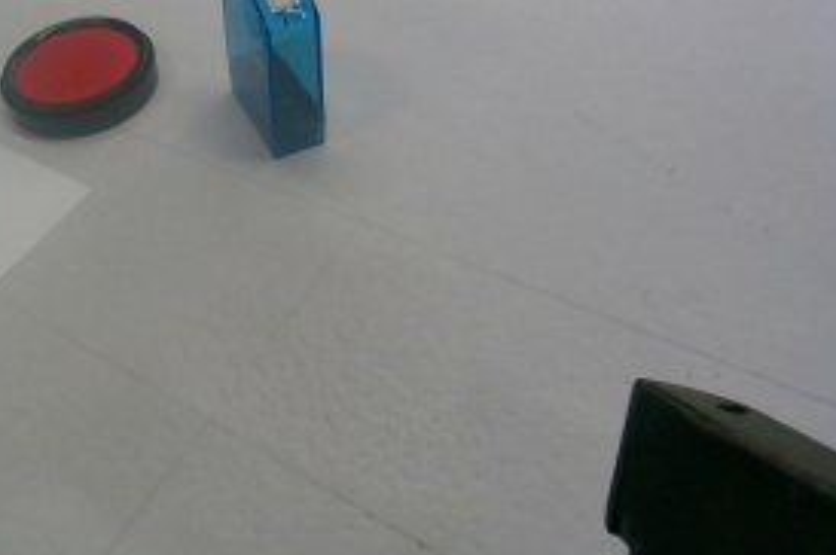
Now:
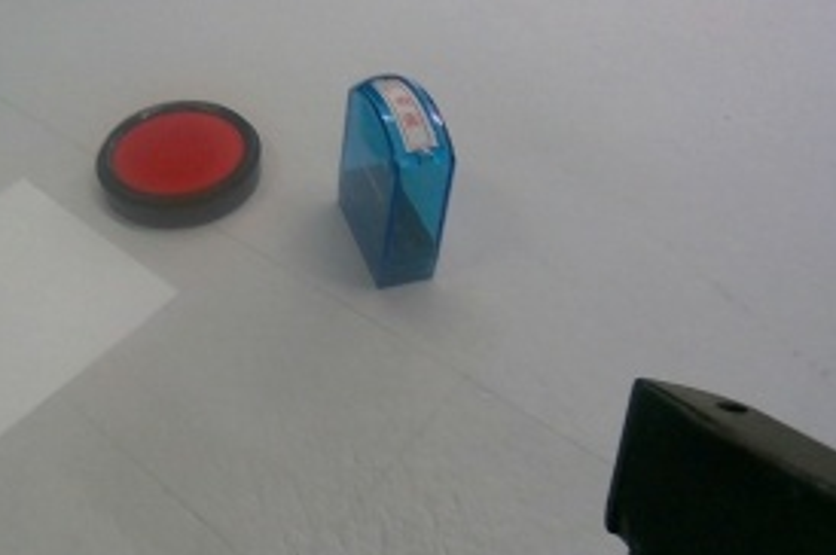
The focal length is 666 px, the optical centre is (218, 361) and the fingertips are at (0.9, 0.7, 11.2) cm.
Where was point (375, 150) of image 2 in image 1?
[250, 25]
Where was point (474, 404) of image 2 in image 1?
[369, 241]
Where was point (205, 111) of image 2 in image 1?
[98, 25]
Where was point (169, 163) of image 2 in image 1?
[68, 75]
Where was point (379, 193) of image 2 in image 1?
[260, 66]
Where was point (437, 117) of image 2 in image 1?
out of view
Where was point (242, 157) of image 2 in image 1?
[137, 60]
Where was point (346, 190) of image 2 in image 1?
[236, 76]
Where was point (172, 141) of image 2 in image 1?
[69, 57]
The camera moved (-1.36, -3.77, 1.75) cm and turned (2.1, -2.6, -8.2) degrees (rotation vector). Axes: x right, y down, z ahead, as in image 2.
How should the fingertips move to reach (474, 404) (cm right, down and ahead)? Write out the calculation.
Match in image 1: (369, 241)
Lens distortion: small
With the camera's turn undone = (369, 241) rotated by (-2.1, 2.6, 8.2) degrees = (414, 290)
Shift in y = 290 − 404 = -114 px
Pixels from centre = 290 − 361 = -71 px
Depth = (focal length × move down − pixels from centre × move ahead) ÷ shift = (666 × (-3.77) − (-71) × 1.75) ÷ (-114) = (-2510.82 − (-124.25)) ÷ (-114) = -2386.57 ÷ (-114) = 20.9 cm
Right of the camera = (x − centre x) × depth ÷ focal length = (474 − 218) × 20.9 ÷ 666 = 8.0 cm
Down from the camera = (y − centre y) × depth ÷ focal length = (404 − 361) × 20.9 ÷ 666 = 1.3 cm
From the fingertips = (right, down, depth) − fingertips = (8.0, 1.3, 20.9) − (0.9, 0.7, 11.2) = (7.1, 0.6, 9.7) cm
If I closed now, would that point be between the fingertips? no
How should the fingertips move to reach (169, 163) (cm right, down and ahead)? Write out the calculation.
Match in image 1: (68, 75)
Lens distortion: small
With the camera's turn undone = (68, 75) rotated by (-2.1, 2.6, 8.2) degrees = (141, 90)
Shift in y = 90 − 163 = -73 px
Pixels from centre = 90 − 361 = -271 px
Depth = (focal length × move down − pixels from centre × move ahead) ÷ shift = (666 × (-3.77) − (-271) × 1.75) ÷ (-73) = (-2510.82 − (-474.25)) ÷ (-73) = -2036.57 ÷ (-73) = 27.9 cm
Right of the camera = (x − centre x) × depth ÷ focal length = (169 − 218) × 27.9 ÷ 666 = -2.1 cm
Down from the camera = (y − centre y) × depth ÷ focal length = (163 − 361) × 27.9 ÷ 666 = -8.3 cm
From the fingertips = (right, down, depth) − fingertips = (-2.1, -8.3, 27.9) − (0.9, 0.7, 11.2) = (-3.0, -9.0, 16.7) cm
If I closed now, would that point be between the fingertips? no
